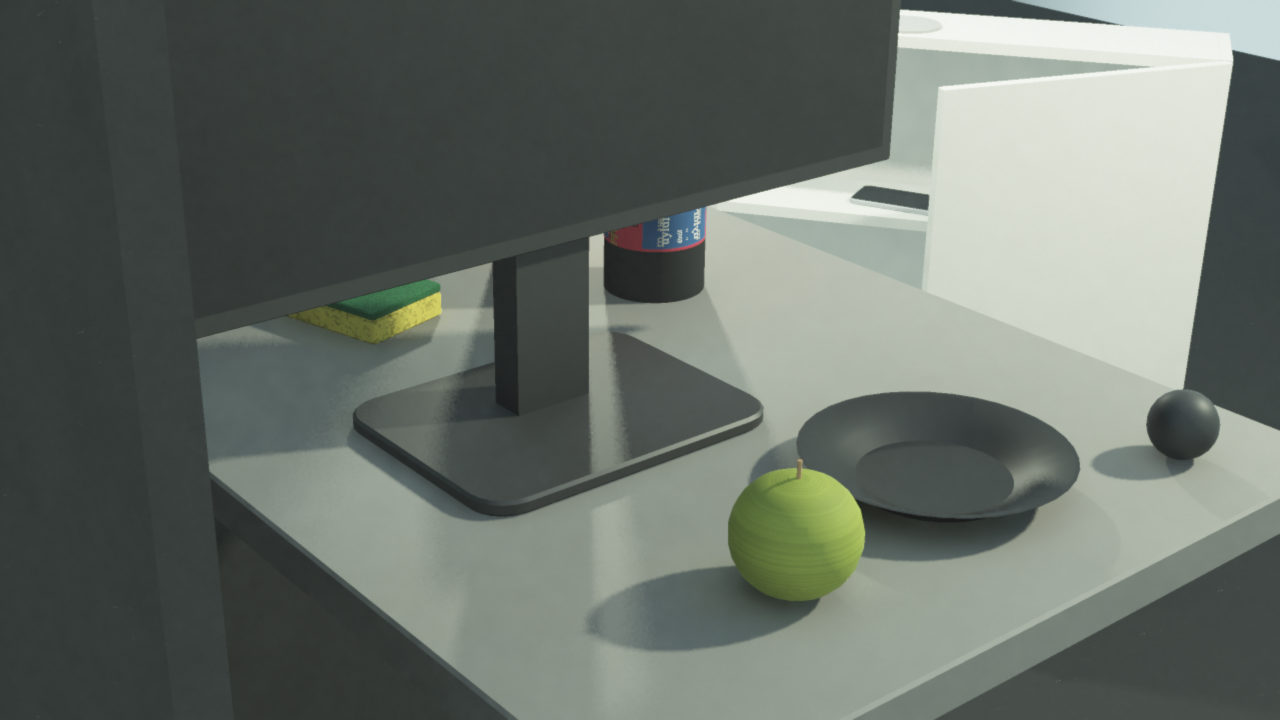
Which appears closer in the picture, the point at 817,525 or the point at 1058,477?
the point at 817,525

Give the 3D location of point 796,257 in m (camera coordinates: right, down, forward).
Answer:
(0.123, -0.081, 1.373)

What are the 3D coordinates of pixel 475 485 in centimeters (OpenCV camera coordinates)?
(-9.4, 7.2, 99.7)

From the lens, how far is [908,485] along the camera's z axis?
1.016m

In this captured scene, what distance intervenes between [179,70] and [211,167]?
53 millimetres

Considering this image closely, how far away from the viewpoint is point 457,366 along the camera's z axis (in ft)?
3.849

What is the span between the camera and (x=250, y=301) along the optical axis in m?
0.920

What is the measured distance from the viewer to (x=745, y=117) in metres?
1.108

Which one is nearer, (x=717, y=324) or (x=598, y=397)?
(x=598, y=397)

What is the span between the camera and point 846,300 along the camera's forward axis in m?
1.291

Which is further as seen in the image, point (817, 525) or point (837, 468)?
point (837, 468)

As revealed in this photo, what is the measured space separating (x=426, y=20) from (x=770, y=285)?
17.97 inches

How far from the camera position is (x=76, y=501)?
1.900ft

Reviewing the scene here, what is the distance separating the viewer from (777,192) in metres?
2.660

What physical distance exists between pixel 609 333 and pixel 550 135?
223 mm

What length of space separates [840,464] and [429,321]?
355 mm

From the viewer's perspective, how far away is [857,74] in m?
1.161
